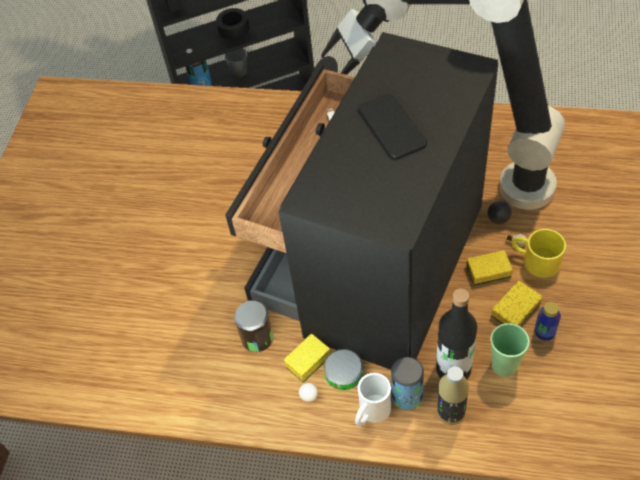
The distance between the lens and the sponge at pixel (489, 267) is 2.0 meters.
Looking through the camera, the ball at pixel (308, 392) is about 1.8 meters away.
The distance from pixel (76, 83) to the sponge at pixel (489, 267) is 1.3 meters.
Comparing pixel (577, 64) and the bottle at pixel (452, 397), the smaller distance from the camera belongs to the bottle at pixel (452, 397).
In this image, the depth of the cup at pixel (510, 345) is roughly 1.9 meters.
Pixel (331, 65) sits 2.1 meters from the camera.
